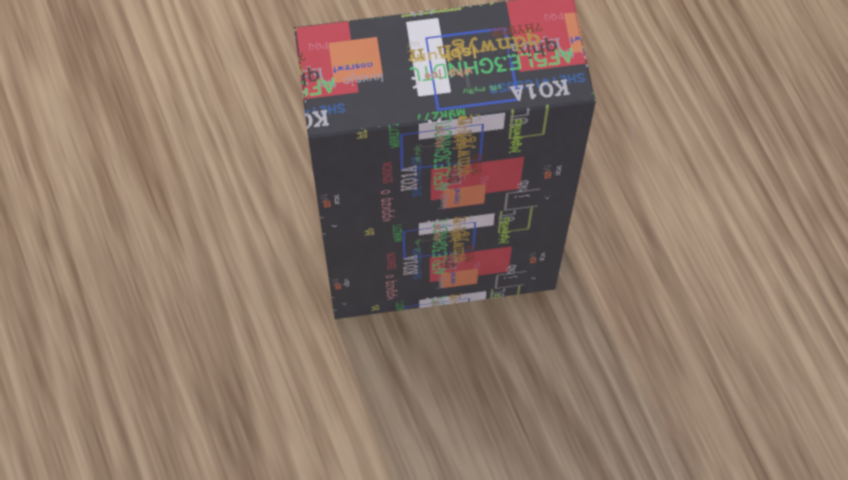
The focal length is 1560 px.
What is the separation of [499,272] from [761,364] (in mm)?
116

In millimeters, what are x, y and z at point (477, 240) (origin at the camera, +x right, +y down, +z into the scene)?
(20, 0, 592)

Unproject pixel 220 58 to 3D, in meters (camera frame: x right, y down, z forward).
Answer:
(-0.091, -0.081, 0.697)

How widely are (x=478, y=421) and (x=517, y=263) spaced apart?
67mm

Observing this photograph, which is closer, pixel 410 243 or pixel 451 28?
pixel 451 28

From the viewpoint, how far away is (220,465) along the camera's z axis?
62.3cm

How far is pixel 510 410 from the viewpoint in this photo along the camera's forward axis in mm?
633

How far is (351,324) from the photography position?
0.647m

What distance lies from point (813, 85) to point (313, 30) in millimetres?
276

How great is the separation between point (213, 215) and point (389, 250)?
110mm

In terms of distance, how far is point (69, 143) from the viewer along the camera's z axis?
2.231ft

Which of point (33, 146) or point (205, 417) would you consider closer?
point (205, 417)

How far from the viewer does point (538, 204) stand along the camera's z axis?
56.9 cm

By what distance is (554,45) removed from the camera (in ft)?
1.669

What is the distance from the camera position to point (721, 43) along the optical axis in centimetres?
70.0

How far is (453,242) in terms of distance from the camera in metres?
0.590

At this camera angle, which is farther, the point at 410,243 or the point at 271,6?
the point at 271,6
